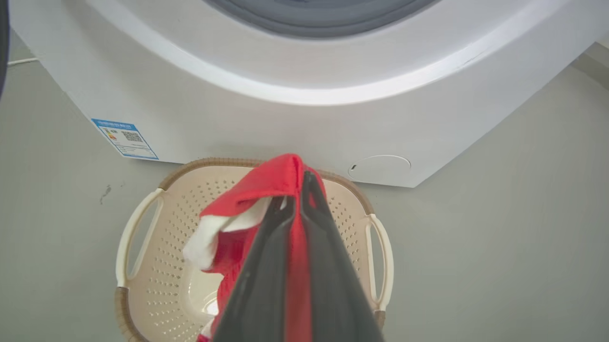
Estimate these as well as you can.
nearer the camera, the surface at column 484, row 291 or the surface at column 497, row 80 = The surface at column 497, row 80.
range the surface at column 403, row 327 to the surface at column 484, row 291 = 18.7cm.
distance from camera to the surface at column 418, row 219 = 50.5cm.
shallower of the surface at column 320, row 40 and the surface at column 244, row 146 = The surface at column 320, row 40.
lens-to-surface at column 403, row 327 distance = 39.3cm.
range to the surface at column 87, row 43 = 24.7cm.
